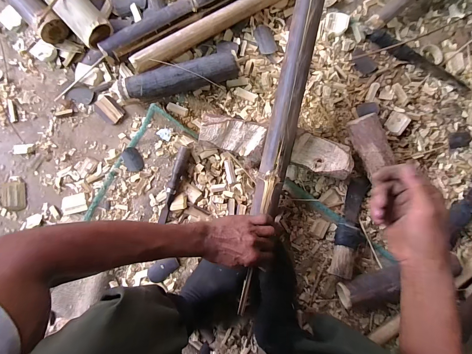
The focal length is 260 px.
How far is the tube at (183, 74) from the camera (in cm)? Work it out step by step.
Edges: (115, 93), (236, 63)
Real size ≈ 27.8 cm
Size in the image = sqrt((236 - 115)^2 + (93 - 63)^2) = 125 px
Distance = focal length * real size / size in the image = 260 * 27.8 / 125 = 57.8 cm
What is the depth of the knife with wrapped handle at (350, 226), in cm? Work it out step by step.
Edges: (362, 176), (341, 278)
Real size ≈ 23.1 cm
Size in the image = sqrt((362 - 341)^2 + (278 - 176)^2) = 104 px
Distance = focal length * real size / size in the image = 260 * 23.1 / 104 = 57.8 cm
